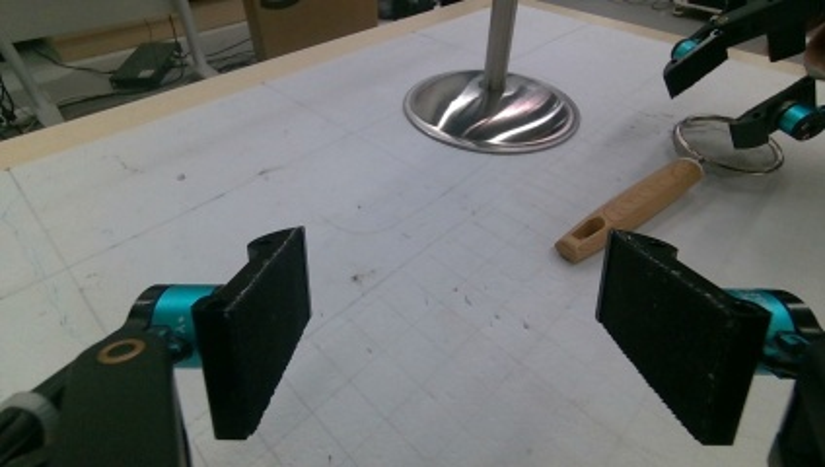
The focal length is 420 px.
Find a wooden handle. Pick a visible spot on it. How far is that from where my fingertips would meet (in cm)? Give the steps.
Where the fingertips would meet: at (448, 261), depth ≈ 11.4 cm
Wooden handle: at (648, 197), depth ≈ 24.8 cm
Forward = object depth − fingertip depth = 24.8 − 11.4 = 13.4 cm
Right of the fingertips ≈ 13.0 cm
Down from the fingertips ≈ -2.9 cm
Distance = √(forward² + right² + down²) = √(13.4² + 13.0² + (-2.9)²) = 18.9 cm
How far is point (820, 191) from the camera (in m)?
0.286
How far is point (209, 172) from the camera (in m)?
0.290
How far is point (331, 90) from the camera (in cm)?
38.7
